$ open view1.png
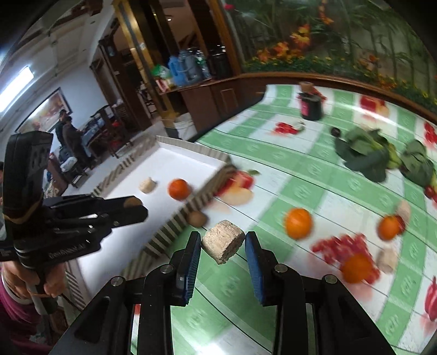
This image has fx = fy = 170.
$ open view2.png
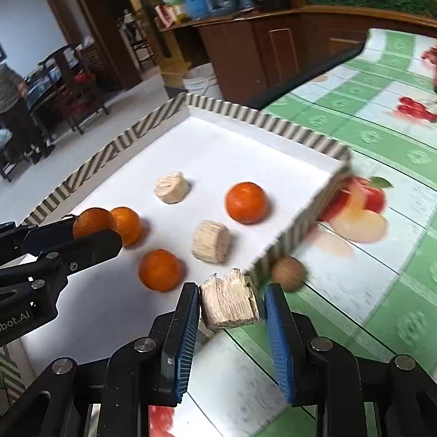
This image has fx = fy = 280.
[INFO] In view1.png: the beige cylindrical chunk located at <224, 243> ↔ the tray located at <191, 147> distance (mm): 238
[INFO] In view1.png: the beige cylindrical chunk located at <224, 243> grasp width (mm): 28
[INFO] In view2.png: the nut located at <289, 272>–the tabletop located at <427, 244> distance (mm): 112
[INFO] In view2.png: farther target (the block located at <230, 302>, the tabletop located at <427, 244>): tabletop
